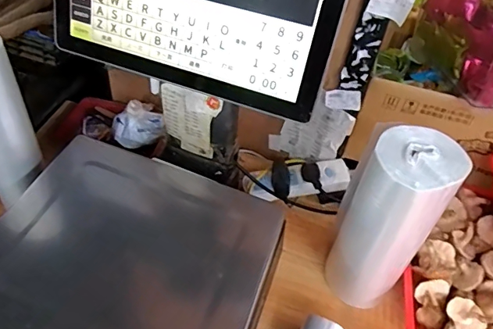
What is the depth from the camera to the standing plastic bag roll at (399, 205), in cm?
60.4
